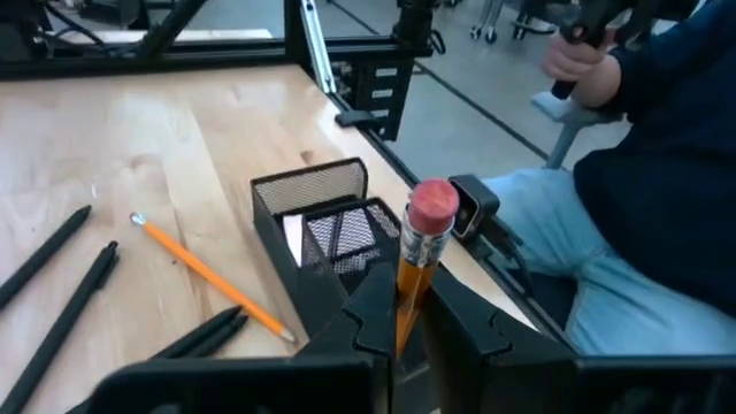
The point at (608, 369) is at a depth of 0.034 meters.
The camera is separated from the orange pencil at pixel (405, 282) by 0.087 meters.
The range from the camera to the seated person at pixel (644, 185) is 0.643 meters.
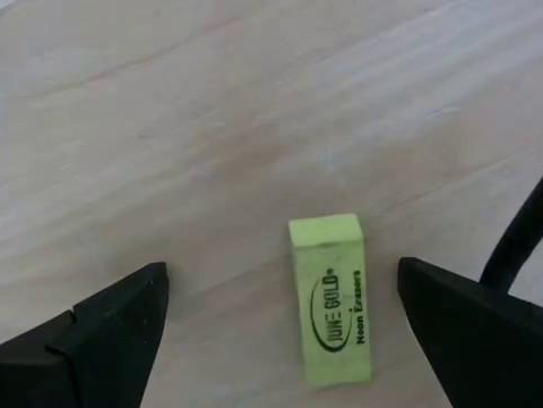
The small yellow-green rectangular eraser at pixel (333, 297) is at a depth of 0.106 meters.
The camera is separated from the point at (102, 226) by 0.101 meters.
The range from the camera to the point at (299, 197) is 0.106 meters.
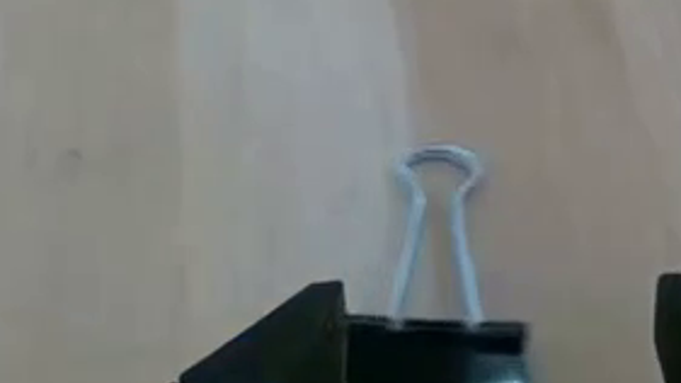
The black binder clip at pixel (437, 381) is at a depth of 0.129 meters.
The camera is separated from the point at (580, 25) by 0.161 meters.
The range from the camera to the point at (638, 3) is 0.162 meters.
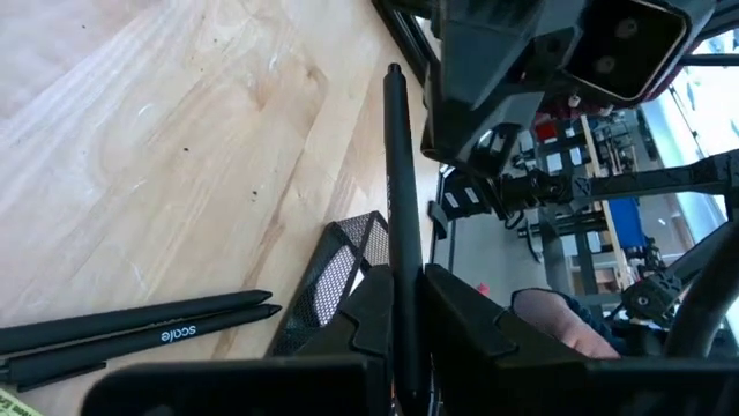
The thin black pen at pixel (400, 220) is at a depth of 0.113 meters.
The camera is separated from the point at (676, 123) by 4.496 meters.
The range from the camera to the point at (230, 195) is 0.247 meters.
